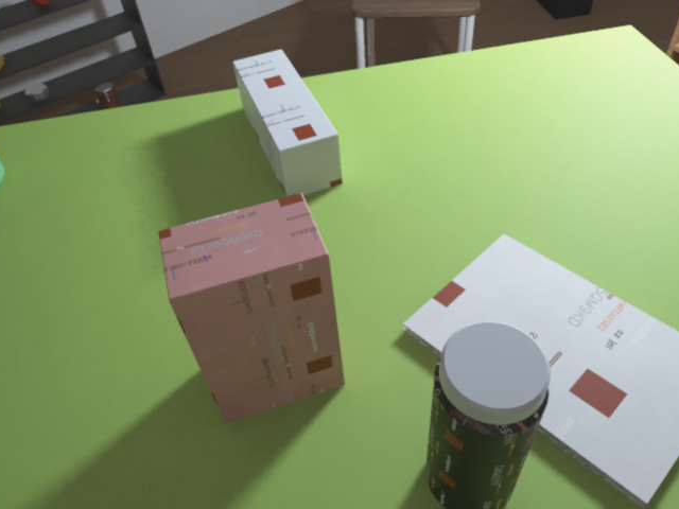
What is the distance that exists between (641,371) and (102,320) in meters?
0.463

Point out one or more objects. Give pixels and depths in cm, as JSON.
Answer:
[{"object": "book", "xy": [597, 361], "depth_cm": 45.8}, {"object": "jar", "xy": [484, 414], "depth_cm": 28.9}, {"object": "box", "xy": [289, 124], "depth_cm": 61.1}]

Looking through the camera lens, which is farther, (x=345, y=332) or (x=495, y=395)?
(x=345, y=332)

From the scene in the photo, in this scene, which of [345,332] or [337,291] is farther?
[337,291]

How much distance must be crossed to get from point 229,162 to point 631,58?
55.4cm

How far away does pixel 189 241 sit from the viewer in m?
0.372

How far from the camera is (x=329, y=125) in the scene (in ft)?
1.984

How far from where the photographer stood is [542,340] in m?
0.474

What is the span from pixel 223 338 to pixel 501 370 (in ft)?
0.589

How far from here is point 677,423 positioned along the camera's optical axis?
0.418 metres

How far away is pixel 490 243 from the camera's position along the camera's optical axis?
565 millimetres

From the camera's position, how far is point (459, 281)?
523 millimetres

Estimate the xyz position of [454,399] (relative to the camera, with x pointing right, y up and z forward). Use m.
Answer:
(0.059, -0.075, 0.298)

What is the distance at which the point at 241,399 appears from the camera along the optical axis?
0.436 metres

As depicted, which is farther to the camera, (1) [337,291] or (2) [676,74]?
(2) [676,74]

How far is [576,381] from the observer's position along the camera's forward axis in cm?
44.7

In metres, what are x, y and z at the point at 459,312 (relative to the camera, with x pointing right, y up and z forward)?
(0.104, -0.050, 0.500)

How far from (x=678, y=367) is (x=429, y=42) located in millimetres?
2520
